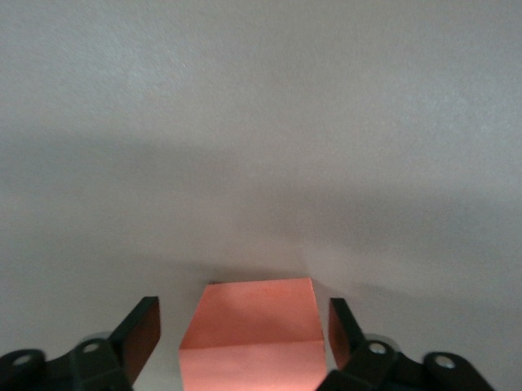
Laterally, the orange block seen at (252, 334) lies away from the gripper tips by 5 mm right.
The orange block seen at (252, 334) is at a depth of 140 mm.
